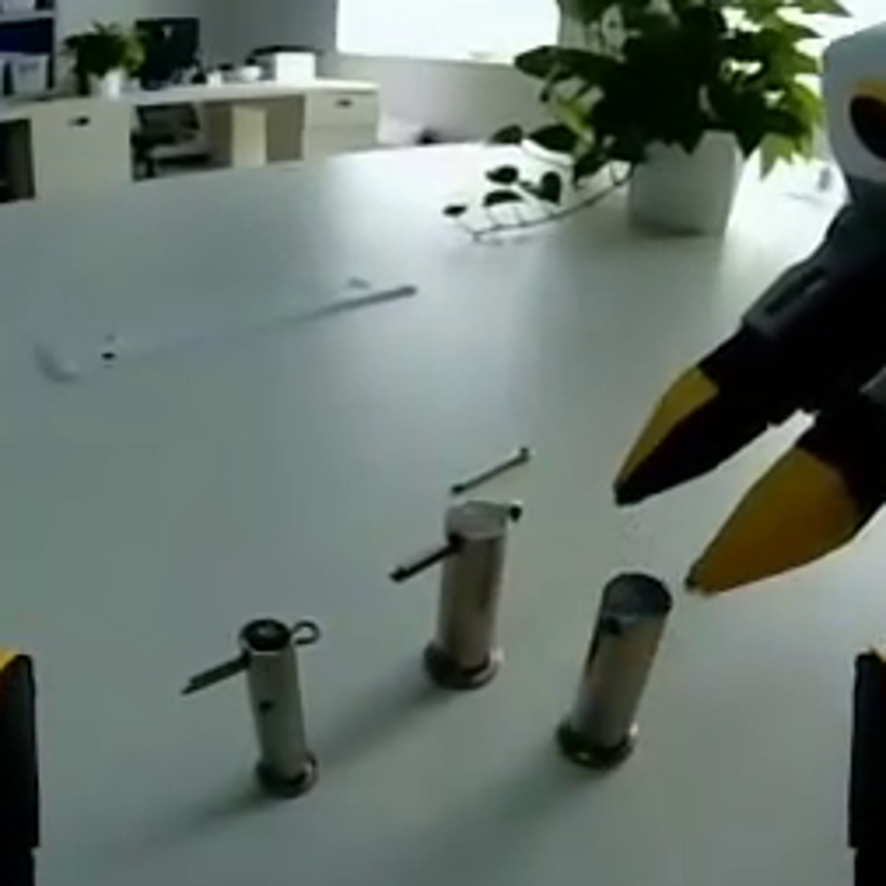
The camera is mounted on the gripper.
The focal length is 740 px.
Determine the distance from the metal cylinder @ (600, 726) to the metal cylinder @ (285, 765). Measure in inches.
3.6in.

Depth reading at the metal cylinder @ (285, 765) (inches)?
7.1in.

